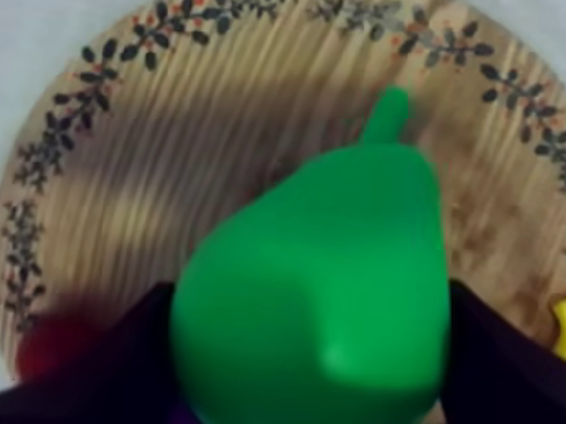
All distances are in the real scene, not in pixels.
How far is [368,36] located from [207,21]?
7.1 centimetres

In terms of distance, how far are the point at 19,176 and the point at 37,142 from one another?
0.020m

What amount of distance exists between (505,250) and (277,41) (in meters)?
0.144

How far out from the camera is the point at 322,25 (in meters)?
0.219

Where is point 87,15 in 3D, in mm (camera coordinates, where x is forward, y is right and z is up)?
(235, -97, 96)

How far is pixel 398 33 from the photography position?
0.710 ft

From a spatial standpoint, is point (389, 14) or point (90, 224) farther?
point (90, 224)

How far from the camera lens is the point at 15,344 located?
0.826 ft

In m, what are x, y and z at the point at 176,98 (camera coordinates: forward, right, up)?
(0.232, -0.048, 0.051)

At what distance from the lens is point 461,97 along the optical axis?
22.1 cm

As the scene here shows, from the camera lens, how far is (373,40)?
21.8 centimetres

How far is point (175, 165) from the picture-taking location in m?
0.240

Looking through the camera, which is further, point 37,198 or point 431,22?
point 37,198

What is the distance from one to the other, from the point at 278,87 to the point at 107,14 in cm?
9.4

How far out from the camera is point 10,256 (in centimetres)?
24.3

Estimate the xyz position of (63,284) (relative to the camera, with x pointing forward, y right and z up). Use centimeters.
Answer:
(24.9, -11.1, -3.7)

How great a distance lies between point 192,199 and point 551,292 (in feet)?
0.594

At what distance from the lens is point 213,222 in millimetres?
245

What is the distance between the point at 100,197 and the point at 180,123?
5.3cm

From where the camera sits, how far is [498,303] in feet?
0.802
